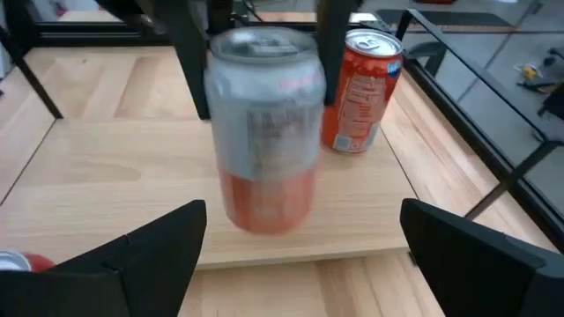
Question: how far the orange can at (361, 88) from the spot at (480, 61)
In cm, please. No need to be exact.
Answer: Looks like 277 cm.

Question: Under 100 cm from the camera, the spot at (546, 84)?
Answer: nope

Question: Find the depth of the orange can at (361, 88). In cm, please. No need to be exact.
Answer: 27 cm, roughly.

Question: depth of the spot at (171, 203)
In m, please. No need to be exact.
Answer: Approximately 0.28 m.

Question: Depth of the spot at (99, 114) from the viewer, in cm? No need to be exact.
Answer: The depth is 43 cm.

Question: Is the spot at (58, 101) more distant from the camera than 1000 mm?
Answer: nope

